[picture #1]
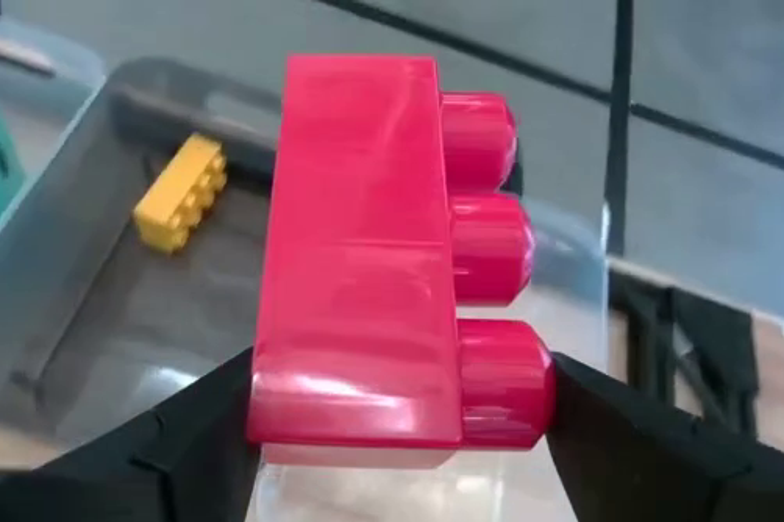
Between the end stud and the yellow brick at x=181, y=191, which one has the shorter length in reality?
the end stud
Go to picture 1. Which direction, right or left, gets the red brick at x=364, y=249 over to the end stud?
right
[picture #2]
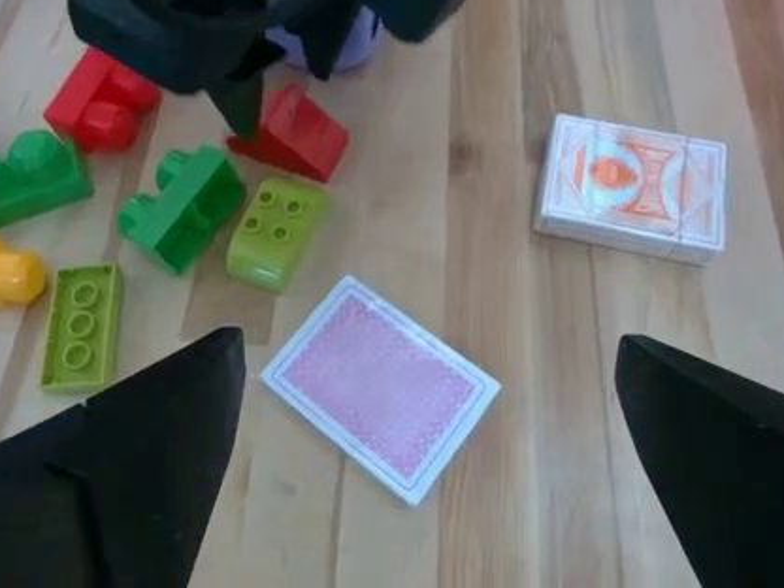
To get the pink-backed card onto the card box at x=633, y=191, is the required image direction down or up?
up
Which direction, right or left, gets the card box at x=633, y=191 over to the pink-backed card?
left
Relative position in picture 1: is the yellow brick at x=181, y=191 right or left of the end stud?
left
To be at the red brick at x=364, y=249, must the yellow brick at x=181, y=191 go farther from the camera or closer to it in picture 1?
closer
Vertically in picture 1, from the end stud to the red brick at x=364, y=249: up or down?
up
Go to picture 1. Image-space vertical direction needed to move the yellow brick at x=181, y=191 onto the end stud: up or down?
down
